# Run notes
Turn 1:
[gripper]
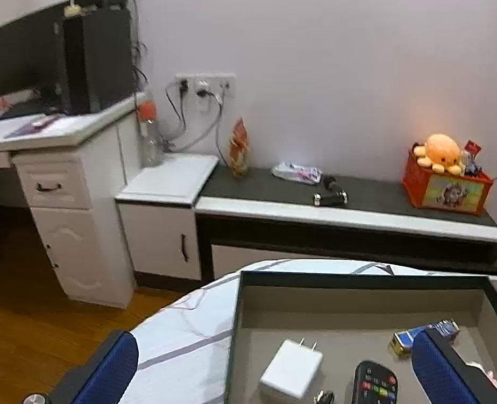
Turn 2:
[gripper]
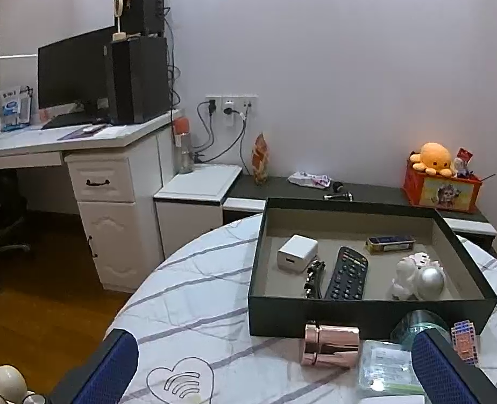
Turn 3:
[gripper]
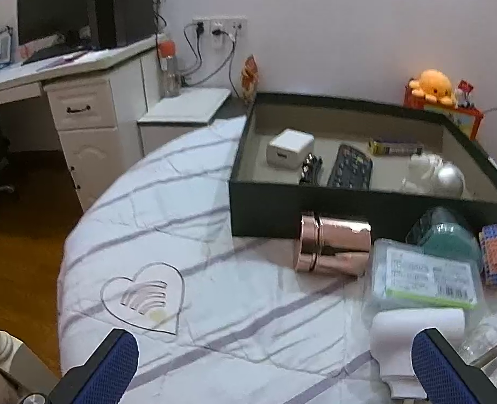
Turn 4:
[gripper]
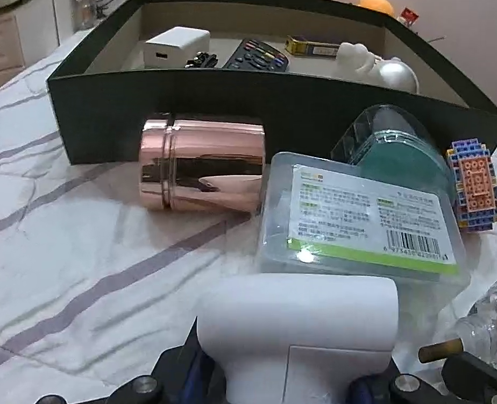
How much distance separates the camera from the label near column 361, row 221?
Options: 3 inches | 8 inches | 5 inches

5 inches

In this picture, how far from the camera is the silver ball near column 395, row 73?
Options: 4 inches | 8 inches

8 inches

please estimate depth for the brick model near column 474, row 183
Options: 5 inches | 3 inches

5 inches

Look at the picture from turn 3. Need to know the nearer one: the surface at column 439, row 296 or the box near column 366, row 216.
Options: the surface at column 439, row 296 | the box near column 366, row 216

the surface at column 439, row 296

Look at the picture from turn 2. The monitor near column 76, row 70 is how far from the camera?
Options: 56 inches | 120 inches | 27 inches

56 inches

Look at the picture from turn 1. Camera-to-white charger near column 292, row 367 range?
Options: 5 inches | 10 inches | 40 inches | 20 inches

10 inches

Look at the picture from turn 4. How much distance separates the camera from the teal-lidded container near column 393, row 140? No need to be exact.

5 inches

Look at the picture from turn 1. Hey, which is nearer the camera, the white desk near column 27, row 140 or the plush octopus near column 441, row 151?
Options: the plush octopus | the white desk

the white desk

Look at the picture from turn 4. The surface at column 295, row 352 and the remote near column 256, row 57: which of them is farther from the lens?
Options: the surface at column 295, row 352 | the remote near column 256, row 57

the remote near column 256, row 57

